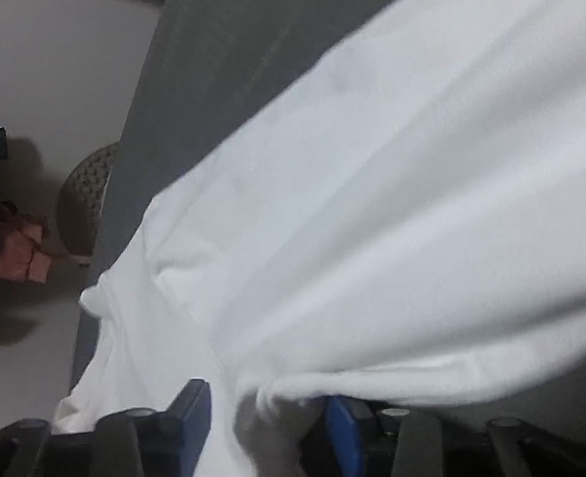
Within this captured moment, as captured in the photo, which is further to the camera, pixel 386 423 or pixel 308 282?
pixel 308 282

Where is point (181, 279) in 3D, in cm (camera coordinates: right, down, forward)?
(-5.4, 2.0, 24.3)

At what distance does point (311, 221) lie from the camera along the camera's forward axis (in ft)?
0.529

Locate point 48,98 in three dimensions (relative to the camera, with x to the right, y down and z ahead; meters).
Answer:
(-0.761, -0.453, 1.416)

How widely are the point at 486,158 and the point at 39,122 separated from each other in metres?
1.611

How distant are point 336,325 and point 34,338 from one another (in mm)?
1500

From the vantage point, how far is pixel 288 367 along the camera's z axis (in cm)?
14.2

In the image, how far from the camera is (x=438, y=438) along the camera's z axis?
84mm

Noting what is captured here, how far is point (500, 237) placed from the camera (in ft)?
0.348

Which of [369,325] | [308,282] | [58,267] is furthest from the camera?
[58,267]

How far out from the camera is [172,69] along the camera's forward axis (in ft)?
1.098

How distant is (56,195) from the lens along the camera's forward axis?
1564 mm

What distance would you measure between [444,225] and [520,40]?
0.162 feet

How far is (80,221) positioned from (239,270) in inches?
59.05

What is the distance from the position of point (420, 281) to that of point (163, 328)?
160 millimetres

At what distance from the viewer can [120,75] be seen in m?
1.488

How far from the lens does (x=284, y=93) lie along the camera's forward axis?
0.654 ft

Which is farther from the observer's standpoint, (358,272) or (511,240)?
(358,272)

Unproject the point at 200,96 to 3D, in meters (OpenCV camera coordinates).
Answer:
(-0.053, -0.083, 0.283)

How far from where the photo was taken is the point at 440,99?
126mm

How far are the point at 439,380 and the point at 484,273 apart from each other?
2.6cm

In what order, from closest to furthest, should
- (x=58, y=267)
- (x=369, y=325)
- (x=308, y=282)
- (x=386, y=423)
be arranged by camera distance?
(x=386, y=423) → (x=369, y=325) → (x=308, y=282) → (x=58, y=267)

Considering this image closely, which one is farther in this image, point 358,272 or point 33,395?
point 33,395
